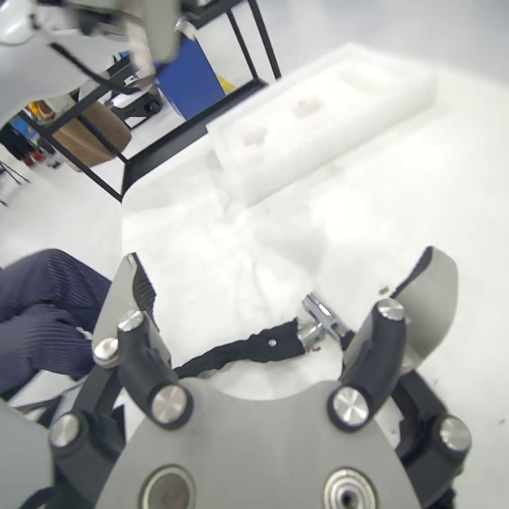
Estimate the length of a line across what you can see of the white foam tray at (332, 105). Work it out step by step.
Physical size: about 29.8 cm
Edges: (222, 166), (410, 62)
Size in the image = sqrt((410 - 222)^2 + (166 - 62)^2) = 215 px
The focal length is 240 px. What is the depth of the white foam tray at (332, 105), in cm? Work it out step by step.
Distance = focal length * physical size / size in the image = 240 * 29.8 / 215 = 33.3 cm
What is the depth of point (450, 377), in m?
0.163
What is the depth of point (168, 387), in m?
0.059
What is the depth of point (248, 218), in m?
0.327
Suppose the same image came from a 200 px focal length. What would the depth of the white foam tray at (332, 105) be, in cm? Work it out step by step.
Distance = focal length * physical size / size in the image = 200 * 29.8 / 215 = 27.7 cm
